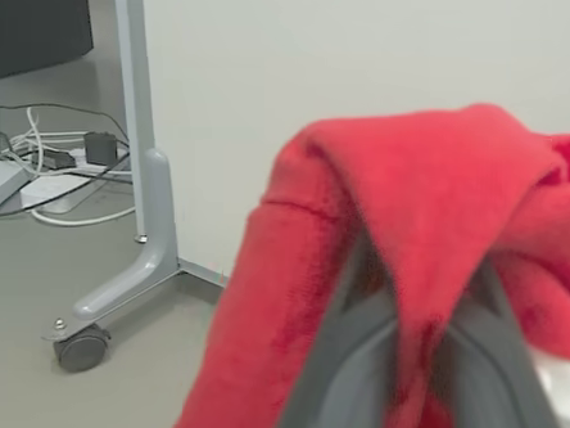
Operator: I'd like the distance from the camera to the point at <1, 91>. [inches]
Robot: 75.6in
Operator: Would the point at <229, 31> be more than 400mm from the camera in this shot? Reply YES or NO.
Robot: YES
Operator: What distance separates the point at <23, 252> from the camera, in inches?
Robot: 45.6in
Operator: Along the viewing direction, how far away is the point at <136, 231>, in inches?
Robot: 47.4in
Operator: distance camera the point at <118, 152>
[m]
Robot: 1.423m
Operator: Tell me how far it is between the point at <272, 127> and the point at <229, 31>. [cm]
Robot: 12.1cm
